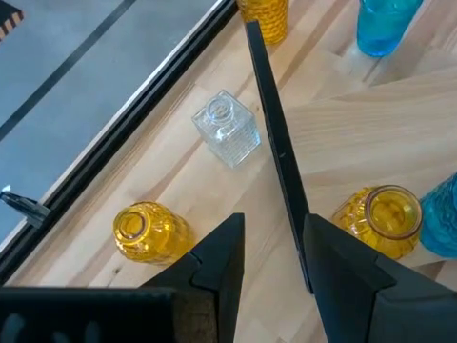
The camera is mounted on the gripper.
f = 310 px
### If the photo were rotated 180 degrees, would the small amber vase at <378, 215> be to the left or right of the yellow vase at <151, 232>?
left

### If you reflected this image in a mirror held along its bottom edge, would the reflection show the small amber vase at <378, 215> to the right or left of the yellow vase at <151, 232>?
right

